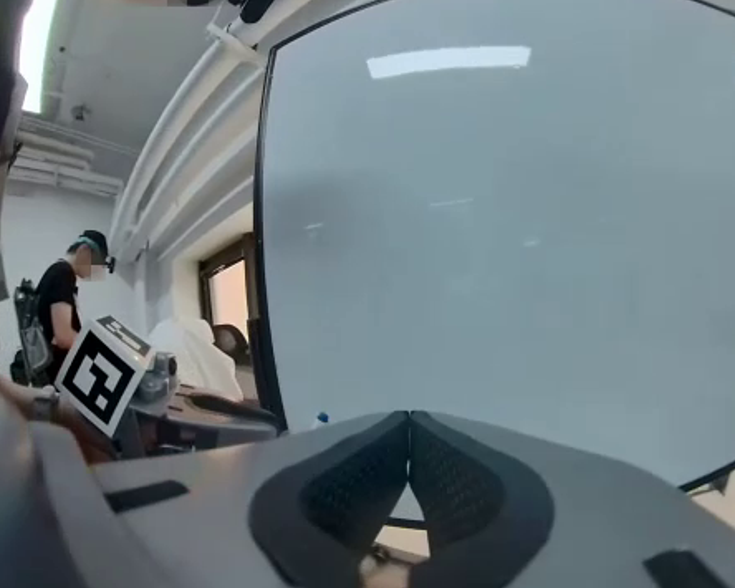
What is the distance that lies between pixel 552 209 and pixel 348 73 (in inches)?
14.41

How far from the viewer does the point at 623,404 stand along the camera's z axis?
0.176 m

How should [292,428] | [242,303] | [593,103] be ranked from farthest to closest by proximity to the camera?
[242,303]
[292,428]
[593,103]

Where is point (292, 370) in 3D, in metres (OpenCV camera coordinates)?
(-0.111, 0.110, 0.359)

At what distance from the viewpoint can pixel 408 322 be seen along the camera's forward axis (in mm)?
285

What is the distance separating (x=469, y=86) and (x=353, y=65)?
198 millimetres

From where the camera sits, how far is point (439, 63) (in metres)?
0.265

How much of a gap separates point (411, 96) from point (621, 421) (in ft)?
1.599

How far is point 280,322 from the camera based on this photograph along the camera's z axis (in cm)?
36.6

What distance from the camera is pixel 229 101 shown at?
0.842m

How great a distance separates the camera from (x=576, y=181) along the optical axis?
0.664ft

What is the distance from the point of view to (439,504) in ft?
0.252

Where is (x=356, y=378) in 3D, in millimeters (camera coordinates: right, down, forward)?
(-16, 108, 314)

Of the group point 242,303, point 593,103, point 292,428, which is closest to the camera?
point 593,103

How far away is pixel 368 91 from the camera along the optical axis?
0.309 m

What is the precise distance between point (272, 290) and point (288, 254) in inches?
2.40

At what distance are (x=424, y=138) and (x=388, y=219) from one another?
11.4 centimetres

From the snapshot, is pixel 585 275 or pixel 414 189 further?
pixel 414 189

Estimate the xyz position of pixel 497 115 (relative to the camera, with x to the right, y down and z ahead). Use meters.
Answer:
(0.149, -0.220, 0.238)

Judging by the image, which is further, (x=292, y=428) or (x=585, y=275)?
(x=292, y=428)

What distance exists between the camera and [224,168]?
1275 millimetres

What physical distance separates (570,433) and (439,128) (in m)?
0.399

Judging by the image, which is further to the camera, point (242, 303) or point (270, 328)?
point (242, 303)
